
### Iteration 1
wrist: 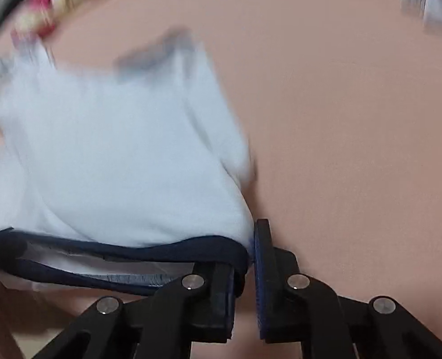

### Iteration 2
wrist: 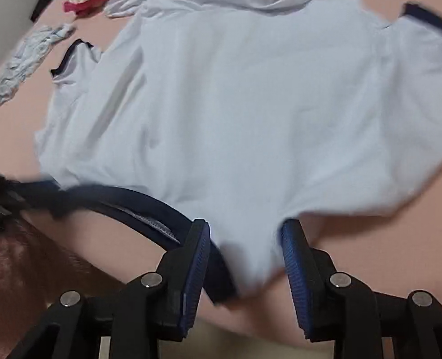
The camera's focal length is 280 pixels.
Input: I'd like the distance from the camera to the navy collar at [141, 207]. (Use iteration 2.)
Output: I'd estimate 17.5 centimetres.
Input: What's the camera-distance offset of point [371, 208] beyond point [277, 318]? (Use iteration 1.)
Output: Point [371, 208] sits 8.0 centimetres further back.
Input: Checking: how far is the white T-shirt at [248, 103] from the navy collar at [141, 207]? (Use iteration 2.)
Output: Just about 10.0 centimetres.
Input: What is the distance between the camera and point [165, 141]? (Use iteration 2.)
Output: It's roughly 19.4 centimetres from the lens.
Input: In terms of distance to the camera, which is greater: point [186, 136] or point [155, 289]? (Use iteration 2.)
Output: Point [186, 136], by depth.
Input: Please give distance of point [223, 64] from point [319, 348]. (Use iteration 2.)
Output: Around 21.0 centimetres, point to point.
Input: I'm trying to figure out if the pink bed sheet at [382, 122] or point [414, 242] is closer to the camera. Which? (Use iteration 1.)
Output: Point [414, 242], I think.
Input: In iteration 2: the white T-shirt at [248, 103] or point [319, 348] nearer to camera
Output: It looks like point [319, 348] is nearer.
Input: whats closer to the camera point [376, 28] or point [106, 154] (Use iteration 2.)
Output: Point [376, 28] is in front.
